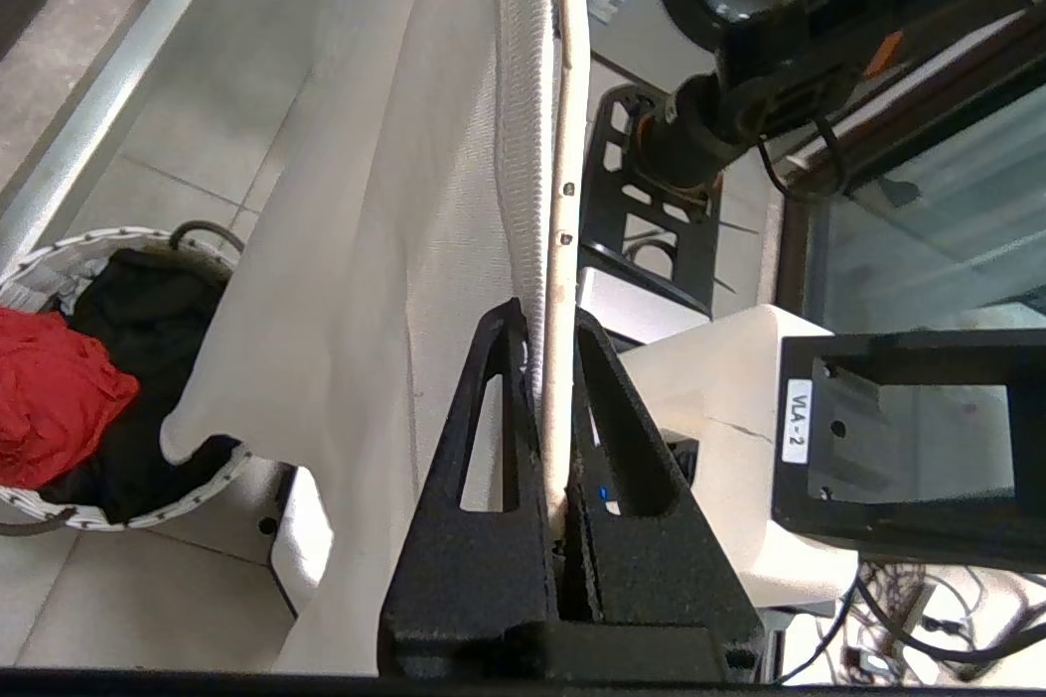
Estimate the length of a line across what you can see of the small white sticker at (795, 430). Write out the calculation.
Physical span ≈ 3.9 cm
Opposite edges: (793, 463), (800, 379)
Span in pixels = √((800 − 793)² + (463 − 379)²) = 84 px
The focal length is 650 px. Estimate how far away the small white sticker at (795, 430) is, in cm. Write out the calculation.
Depth = focal length × physical span ÷ span in pixels = 650 × 3.9 ÷ 84 = 30.2 cm
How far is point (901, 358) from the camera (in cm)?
27.9
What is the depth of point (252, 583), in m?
1.049
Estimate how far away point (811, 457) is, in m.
0.284
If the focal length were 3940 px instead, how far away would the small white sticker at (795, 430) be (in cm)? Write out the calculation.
Depth = focal length × physical span ÷ span in pixels = 3940 × 3.9 ÷ 84 = 182.9 cm
